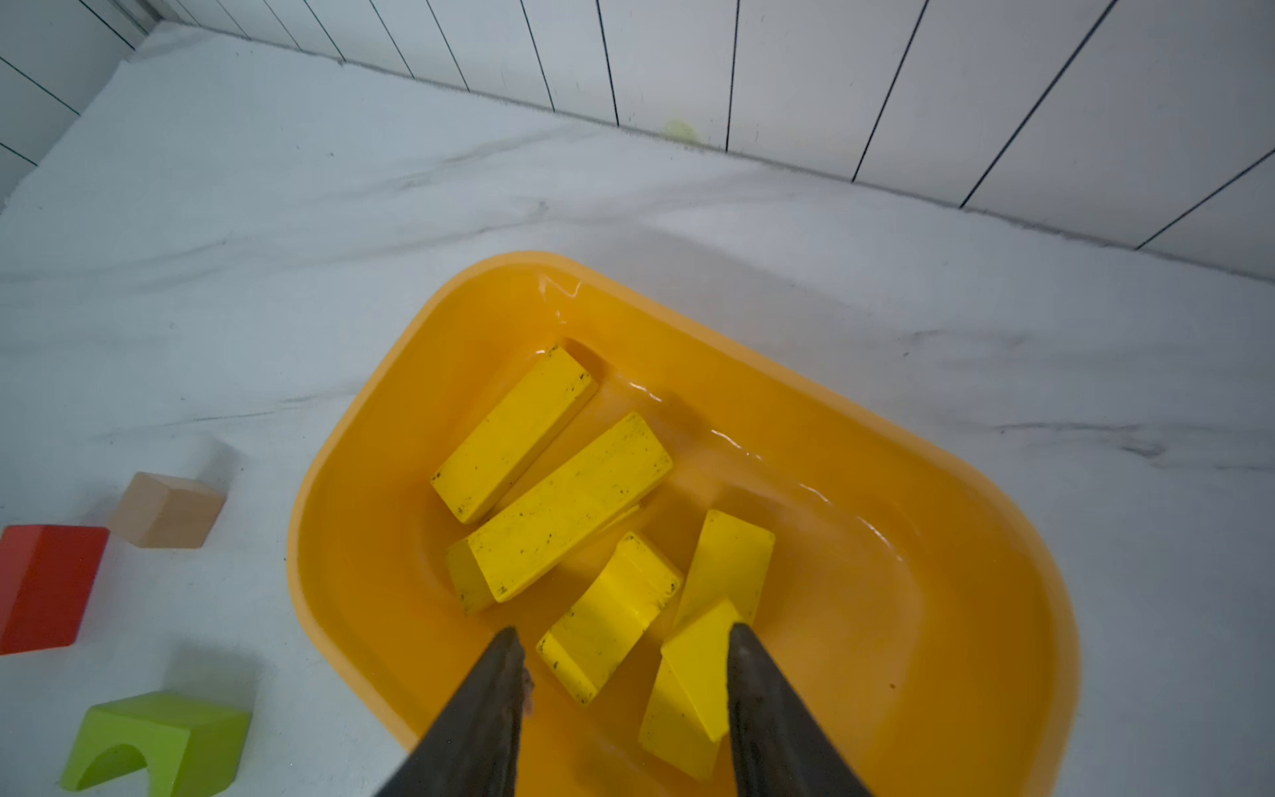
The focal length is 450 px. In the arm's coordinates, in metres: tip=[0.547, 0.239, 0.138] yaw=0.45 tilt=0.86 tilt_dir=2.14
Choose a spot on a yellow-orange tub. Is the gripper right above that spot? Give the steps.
Yellow-orange tub: at (965, 586)
Going straight down, the gripper lands at: (652, 624)
Offset right in the image ≈ 0.112 m
Offset up in the image ≈ 0.015 m
Image right, in the arm's axes = (cos(yaw), sin(yaw)) = (cos(0.45), sin(0.45)) = (0.900, 0.435)
Image up, in the arm's axes = (-sin(yaw), cos(yaw)) = (-0.435, 0.900)
Move = offset right × image right + offset up × image up = 0.112 × (0.900, 0.435) + 0.015 × (-0.435, 0.900) = (0.094, 0.062) m
New position = tip + move = (0.547, 0.239) + (0.094, 0.062) = (0.641, 0.301) m
Distance to move = √(0.094² + 0.062²) = 0.113 m
Lined up (within 0.02 m)? 0.113 ≥ 0.02, so no
